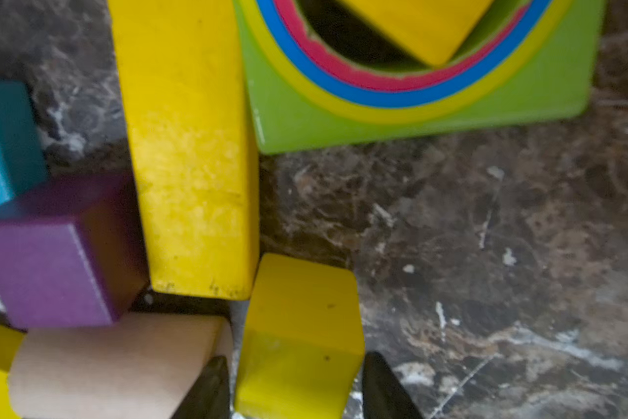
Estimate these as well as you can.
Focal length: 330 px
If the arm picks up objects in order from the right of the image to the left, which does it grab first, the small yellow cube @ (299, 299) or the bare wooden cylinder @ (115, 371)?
The small yellow cube.
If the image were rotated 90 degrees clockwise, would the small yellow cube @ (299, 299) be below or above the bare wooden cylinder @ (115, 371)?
Below.
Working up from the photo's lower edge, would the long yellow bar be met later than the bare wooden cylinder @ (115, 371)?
Yes.
